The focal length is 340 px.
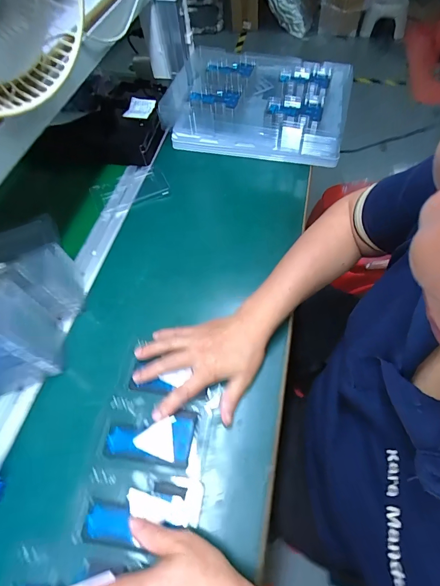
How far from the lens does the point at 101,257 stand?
0.54 meters

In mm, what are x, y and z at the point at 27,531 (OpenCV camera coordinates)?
(-189, 235, 362)

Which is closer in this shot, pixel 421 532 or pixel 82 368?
pixel 421 532

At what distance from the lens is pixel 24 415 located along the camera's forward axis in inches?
16.80

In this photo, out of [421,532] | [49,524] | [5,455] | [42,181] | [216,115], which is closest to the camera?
[421,532]

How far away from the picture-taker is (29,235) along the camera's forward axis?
535mm

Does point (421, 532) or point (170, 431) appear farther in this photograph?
point (170, 431)

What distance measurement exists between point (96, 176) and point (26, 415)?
0.50 m

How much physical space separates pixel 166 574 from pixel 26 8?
0.54 m

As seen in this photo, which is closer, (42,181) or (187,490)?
(187,490)

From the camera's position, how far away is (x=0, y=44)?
32.5cm

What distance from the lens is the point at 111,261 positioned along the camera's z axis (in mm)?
534

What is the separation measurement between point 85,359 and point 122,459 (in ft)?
0.44

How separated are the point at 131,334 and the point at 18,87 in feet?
1.00

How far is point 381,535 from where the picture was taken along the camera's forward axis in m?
0.21

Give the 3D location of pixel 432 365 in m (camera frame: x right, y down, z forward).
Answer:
(0.151, 0.051, 0.231)

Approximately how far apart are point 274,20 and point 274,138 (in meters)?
1.99

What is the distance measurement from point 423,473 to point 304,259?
0.968 ft

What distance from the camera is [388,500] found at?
217mm

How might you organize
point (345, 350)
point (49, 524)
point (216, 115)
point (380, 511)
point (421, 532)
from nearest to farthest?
1. point (421, 532)
2. point (380, 511)
3. point (345, 350)
4. point (49, 524)
5. point (216, 115)

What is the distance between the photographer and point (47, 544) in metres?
0.35

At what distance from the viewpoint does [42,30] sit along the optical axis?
0.35m

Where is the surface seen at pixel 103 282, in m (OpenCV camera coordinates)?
(-0.171, -0.018, 0.514)
